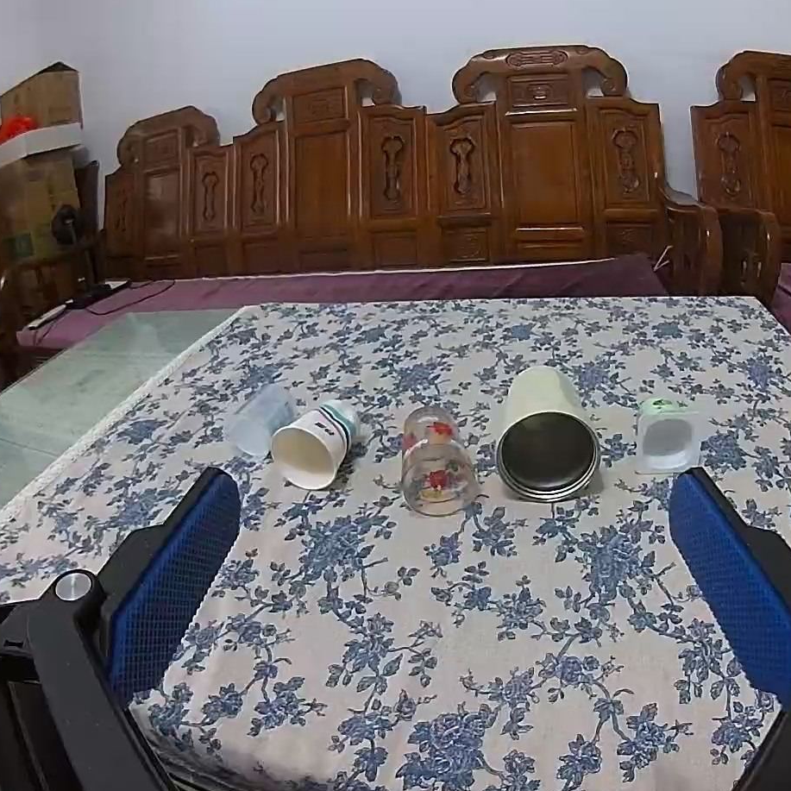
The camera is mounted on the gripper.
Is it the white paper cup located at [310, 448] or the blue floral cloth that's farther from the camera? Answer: the white paper cup
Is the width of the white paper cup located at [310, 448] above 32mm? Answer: yes
